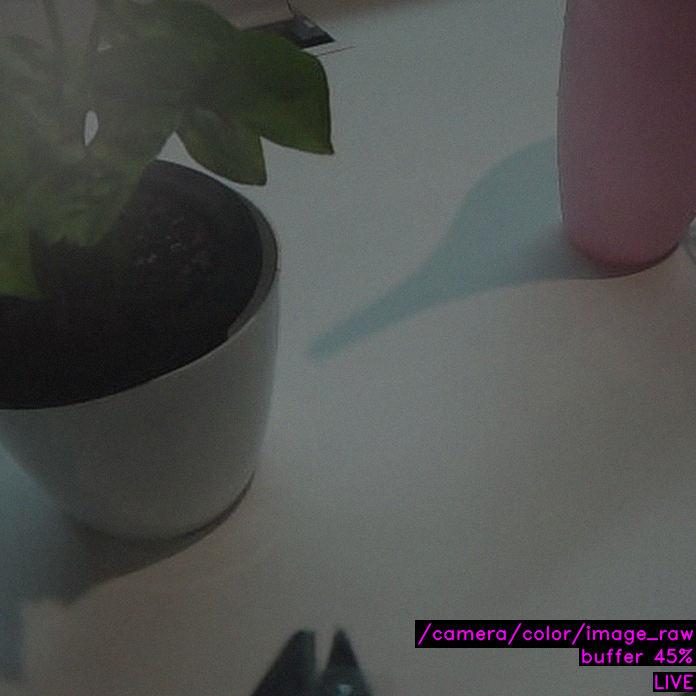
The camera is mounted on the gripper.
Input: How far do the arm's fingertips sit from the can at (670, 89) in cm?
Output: Approximately 35.8 cm.
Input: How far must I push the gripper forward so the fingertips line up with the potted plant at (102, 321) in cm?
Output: About 18.4 cm along the axis.
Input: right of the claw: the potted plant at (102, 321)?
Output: Nope.
